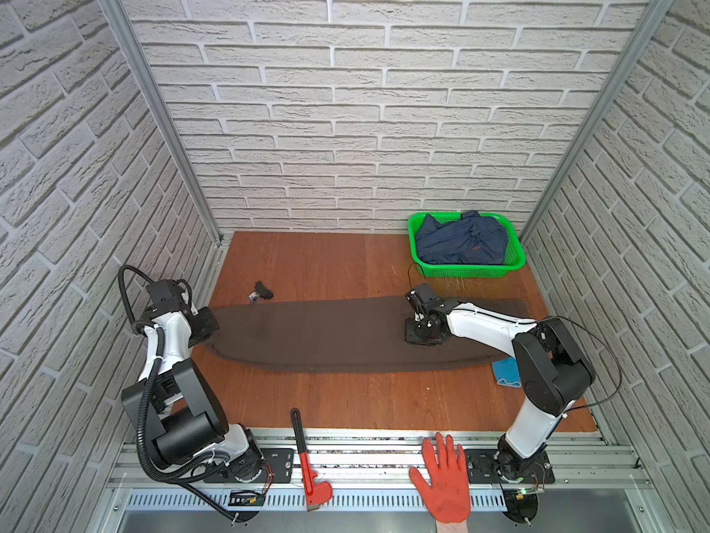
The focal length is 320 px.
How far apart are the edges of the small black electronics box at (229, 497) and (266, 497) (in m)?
0.093
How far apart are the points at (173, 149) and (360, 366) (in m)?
0.846
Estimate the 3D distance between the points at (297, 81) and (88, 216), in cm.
58.4
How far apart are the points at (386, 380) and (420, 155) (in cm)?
69.7
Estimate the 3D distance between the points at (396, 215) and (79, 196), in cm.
90.8
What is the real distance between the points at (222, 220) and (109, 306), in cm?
57.0
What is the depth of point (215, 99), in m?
0.889
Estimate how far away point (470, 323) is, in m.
0.633
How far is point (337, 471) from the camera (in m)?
0.751
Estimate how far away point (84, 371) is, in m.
0.653
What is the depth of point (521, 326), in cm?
54.4
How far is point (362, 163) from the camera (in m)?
1.049
